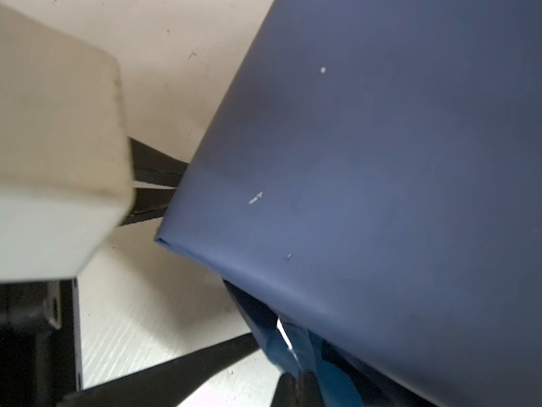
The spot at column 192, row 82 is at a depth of 221 mm.
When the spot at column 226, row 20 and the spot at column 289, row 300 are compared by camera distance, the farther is the spot at column 226, row 20.
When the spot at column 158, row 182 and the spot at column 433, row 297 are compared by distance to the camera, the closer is the spot at column 433, row 297.
